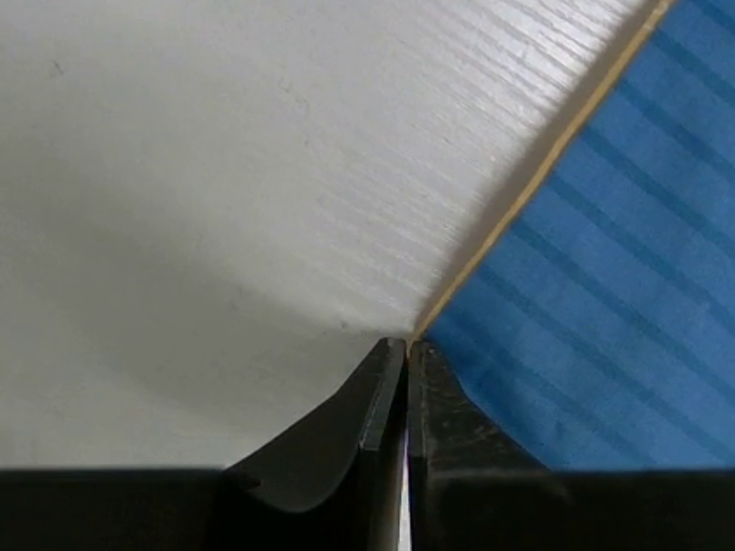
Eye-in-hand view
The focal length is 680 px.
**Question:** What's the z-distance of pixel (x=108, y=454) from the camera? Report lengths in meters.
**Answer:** 0.156 meters

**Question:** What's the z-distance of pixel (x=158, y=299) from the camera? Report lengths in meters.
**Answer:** 0.148 meters

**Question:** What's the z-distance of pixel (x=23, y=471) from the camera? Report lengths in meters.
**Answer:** 0.036 meters

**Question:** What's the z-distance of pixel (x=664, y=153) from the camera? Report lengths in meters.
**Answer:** 0.139 meters

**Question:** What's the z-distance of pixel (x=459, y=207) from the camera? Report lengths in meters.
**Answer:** 0.146 meters

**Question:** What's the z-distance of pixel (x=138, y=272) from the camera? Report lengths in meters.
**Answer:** 0.147 meters

